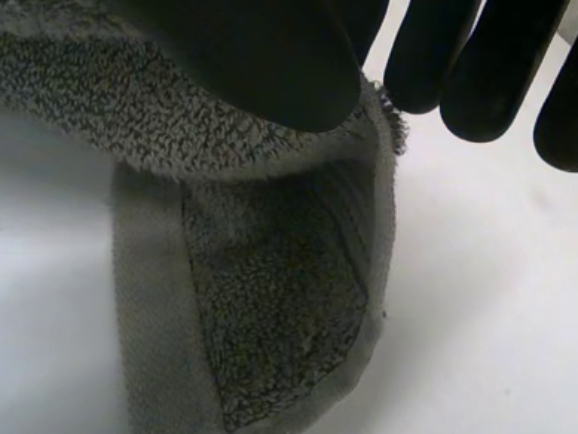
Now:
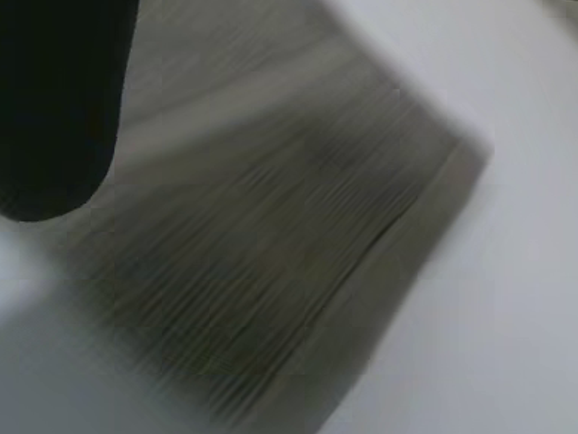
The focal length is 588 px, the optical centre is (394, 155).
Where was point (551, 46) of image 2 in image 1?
out of view
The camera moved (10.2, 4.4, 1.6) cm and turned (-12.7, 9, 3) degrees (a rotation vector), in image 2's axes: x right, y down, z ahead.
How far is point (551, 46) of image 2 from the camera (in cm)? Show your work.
In image 1: out of view, so can't triangulate
Depth ≈ 56.4 cm
